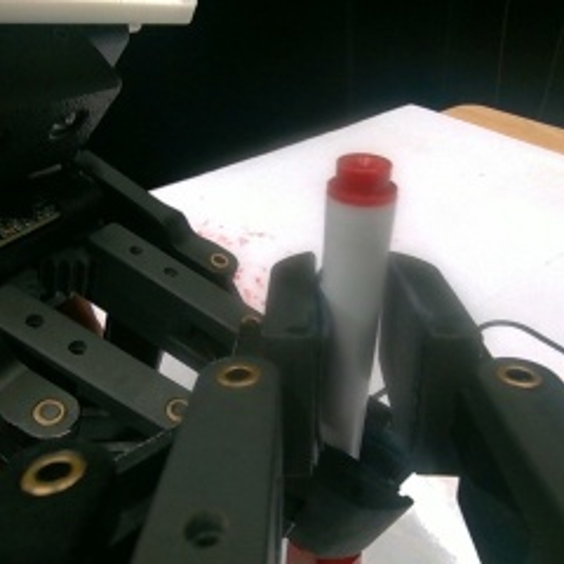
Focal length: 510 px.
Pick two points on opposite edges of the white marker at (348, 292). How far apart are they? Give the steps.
True size: about 5.3 cm
Opposite edges: (328, 443), (367, 157)
Size in pixels = sqrt((367 - 328)^2 + (443 - 157)^2) = 289 px
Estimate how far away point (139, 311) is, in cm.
13.3
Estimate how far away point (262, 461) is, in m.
0.055
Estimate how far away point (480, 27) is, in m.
1.288
